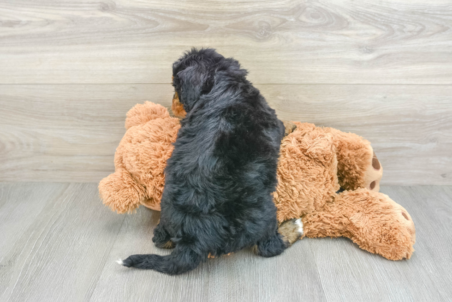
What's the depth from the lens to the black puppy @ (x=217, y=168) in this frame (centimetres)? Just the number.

62.7

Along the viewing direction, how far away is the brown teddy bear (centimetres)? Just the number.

72.6

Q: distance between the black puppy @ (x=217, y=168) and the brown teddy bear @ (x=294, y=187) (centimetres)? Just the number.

17.1

